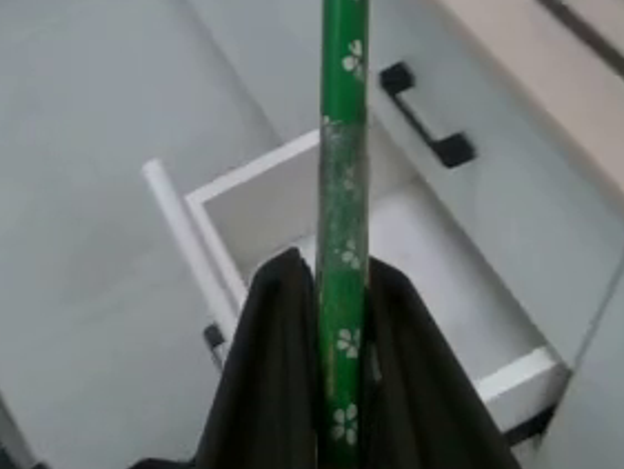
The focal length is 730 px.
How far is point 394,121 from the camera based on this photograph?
2.046ft

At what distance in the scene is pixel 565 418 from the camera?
583mm

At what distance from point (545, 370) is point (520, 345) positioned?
141mm

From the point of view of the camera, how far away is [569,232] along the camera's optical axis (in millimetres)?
422

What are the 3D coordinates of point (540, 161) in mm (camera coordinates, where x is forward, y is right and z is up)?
(411, 126, 39)

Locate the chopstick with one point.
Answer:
(347, 98)

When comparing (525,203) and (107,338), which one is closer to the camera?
(525,203)

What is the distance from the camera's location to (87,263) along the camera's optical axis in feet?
4.329

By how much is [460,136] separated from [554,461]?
348 millimetres

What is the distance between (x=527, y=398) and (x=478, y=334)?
0.402ft

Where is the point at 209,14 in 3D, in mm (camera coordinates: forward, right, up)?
(1372, -192, 405)

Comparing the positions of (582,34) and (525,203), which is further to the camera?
(525,203)

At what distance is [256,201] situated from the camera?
0.742 m

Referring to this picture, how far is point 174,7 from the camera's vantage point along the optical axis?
1555 mm

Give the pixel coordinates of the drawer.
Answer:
(238, 232)

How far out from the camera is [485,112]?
1.471 ft

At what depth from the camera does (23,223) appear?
141.3 cm

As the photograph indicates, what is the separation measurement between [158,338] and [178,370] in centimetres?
7.2

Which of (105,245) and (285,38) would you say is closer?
(285,38)
